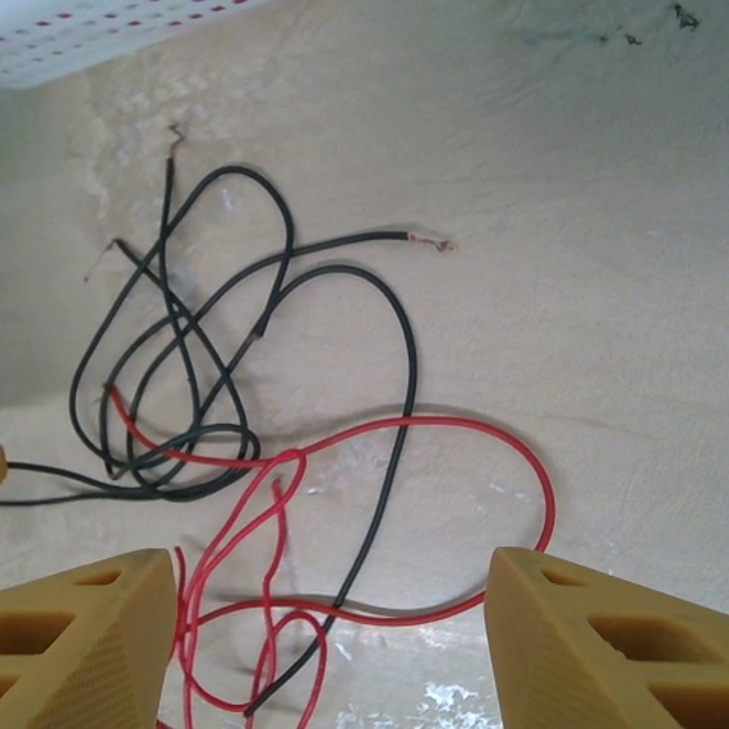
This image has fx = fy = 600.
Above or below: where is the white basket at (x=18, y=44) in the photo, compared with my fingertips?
above

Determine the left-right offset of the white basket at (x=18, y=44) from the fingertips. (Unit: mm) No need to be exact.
left by 122

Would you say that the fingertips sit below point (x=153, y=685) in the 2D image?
no

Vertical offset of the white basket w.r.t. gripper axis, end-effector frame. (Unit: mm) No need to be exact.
up by 78

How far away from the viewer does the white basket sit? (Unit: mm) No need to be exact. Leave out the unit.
229

